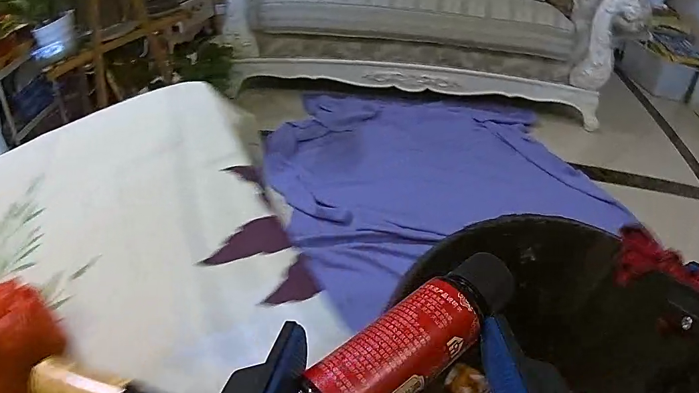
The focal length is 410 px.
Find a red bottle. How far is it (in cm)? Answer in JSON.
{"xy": [359, 384], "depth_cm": 9.7}
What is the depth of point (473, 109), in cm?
161.0
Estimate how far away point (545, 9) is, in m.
1.37
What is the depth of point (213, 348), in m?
0.16
